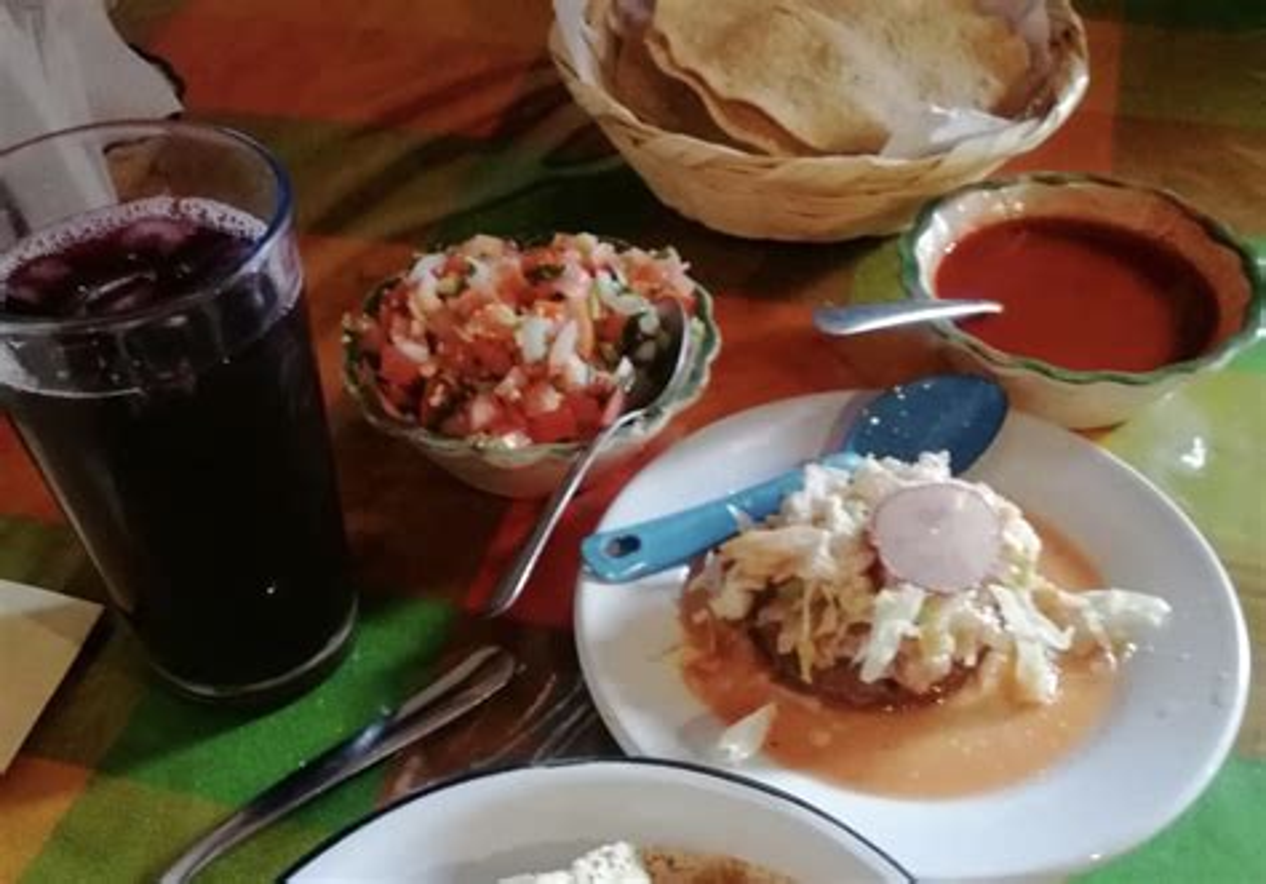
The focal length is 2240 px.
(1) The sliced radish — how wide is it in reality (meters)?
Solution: around 0.037 meters
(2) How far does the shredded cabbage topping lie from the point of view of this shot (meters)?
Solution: around 0.618 meters
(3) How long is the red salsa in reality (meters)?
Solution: around 0.094 meters
